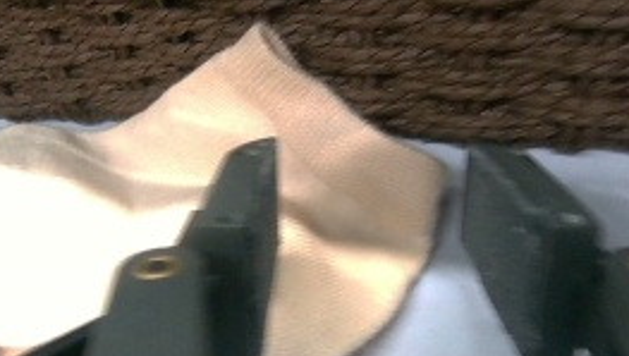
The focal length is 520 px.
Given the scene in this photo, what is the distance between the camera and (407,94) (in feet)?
0.427

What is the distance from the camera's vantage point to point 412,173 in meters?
0.110

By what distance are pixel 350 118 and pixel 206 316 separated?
65mm

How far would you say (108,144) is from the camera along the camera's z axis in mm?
152

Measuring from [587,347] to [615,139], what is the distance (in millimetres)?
72

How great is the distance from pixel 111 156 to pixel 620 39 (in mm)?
130

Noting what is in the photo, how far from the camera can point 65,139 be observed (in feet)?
0.510

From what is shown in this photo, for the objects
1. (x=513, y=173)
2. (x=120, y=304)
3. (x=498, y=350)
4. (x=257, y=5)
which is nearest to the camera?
(x=120, y=304)

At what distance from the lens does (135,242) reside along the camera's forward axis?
122mm

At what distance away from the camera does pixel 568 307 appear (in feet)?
0.232

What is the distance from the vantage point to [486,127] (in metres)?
0.131

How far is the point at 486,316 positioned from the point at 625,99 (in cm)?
5.9

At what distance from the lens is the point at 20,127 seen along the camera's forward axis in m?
0.163

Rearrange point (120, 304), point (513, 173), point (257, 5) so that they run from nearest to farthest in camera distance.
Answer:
point (120, 304) < point (513, 173) < point (257, 5)

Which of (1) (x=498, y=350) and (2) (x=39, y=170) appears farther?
(2) (x=39, y=170)

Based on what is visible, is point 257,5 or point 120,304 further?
point 257,5

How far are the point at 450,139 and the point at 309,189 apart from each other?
0.049 meters

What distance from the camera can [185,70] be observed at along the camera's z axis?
147mm

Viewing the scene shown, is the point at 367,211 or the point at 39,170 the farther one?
the point at 39,170

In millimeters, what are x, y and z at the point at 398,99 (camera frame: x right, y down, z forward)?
(22, -20, 132)

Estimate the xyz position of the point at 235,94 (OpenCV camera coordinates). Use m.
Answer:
(-0.019, -0.020, 0.123)

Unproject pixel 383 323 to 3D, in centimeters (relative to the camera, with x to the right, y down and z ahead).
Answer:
(1.3, 2.8, 10.0)

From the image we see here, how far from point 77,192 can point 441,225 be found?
9.0 centimetres
